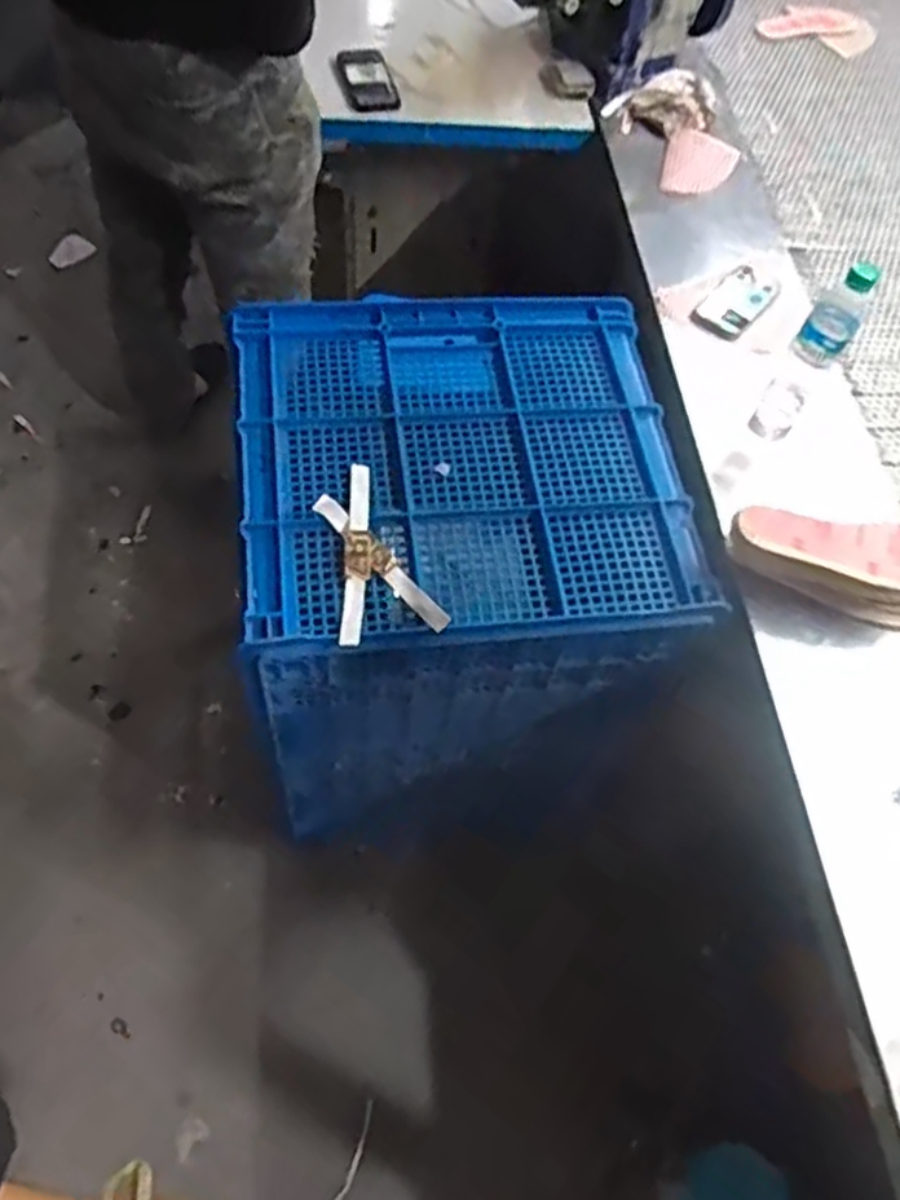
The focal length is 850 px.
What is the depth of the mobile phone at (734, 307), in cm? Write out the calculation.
Opposite edges: (754, 268), (700, 328)
Actual size across the view ~ 11.8 cm
Size in the image = sqrt((754 - 700)**2 + (328 - 268)**2) = 81 px
Distance = focal length * actual size / size in the image = 850 * 11.8 / 81 = 123.8 cm
